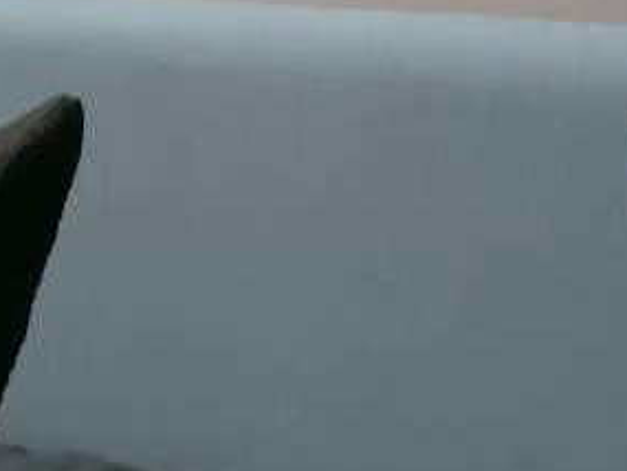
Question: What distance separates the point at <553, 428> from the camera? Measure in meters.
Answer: 0.662 meters

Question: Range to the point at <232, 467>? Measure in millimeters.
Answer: 760 millimeters

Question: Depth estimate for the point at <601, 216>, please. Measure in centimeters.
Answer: 61.2 centimeters

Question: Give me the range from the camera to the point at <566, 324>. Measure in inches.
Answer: 25.1 inches

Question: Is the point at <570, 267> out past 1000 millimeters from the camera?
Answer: no

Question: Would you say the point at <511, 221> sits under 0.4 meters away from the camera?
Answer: no

